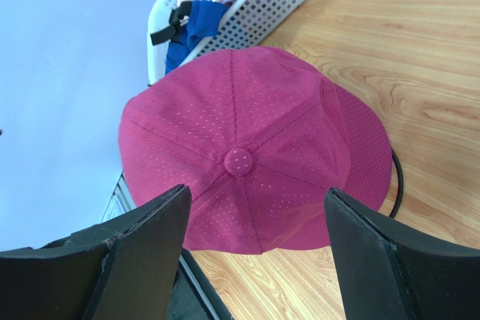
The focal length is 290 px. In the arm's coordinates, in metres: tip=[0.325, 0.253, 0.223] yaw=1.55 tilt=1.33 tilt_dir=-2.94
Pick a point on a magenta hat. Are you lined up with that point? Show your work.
Magenta hat: pixel (244, 129)
Spot straight below the gripper: (291, 201)
Offset right in the picture ≈ -0.004 m
Offset up in the picture ≈ 0.036 m
Picture right, in the arm's axes = (cos(yaw), sin(yaw)) = (cos(1.55), sin(1.55)) = (0.021, 1.000)
Picture up, in the arm's axes = (-sin(yaw), cos(yaw)) = (-1.000, 0.021)
Move = offset right × picture right + offset up × picture up = -0.004 × (0.021, 1.000) + 0.036 × (-1.000, 0.021) = (-0.036, -0.003) m
Target = tip + move = (0.325, 0.253) + (-0.036, -0.003) = (0.289, 0.250) m
Distance to move = √((-0.036)² + (-0.003)²) = 0.036 m
Lined up (within 0.02 m)? 0.036 ≥ 0.02, so no
